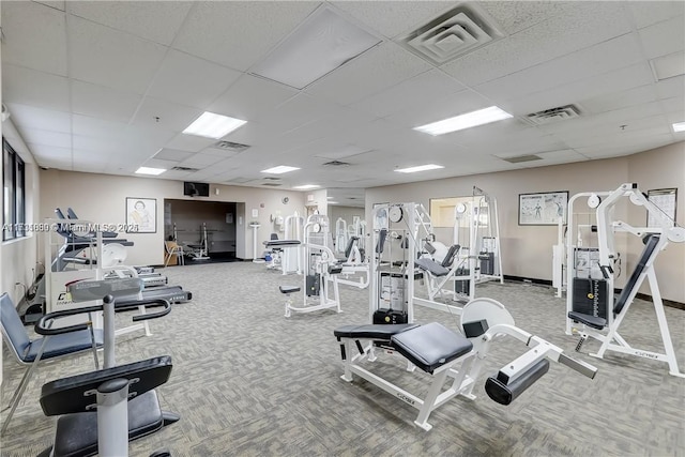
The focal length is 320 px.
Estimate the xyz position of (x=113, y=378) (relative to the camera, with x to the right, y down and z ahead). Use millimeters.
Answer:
(-760, 498, 1057)

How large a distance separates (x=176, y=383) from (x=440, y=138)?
431 cm

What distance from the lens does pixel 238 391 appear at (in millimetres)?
2484

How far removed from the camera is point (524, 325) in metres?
4.11

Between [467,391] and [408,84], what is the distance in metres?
2.59

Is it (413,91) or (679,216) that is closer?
(413,91)

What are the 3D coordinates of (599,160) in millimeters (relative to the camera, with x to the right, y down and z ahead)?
(4890, -1301, 6039)

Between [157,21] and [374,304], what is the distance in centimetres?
280

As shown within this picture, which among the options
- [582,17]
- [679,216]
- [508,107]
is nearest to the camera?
[582,17]

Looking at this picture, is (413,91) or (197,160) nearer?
(413,91)

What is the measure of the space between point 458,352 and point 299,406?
1.19 m

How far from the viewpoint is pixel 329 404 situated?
2.31 metres

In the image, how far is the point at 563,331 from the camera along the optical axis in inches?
154

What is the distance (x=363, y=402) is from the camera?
2.33m

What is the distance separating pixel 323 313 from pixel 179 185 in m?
6.92

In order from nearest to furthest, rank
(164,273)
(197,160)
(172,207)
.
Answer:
1. (197,160)
2. (164,273)
3. (172,207)

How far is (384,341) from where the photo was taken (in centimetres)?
237

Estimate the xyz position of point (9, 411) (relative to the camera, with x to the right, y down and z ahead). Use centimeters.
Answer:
(-224, 123, 213)

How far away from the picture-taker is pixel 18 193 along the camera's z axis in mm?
5359

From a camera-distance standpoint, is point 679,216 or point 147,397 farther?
point 679,216

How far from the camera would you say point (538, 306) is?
505 cm

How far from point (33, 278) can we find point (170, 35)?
22.1 ft

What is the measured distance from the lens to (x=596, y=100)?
3.19 meters
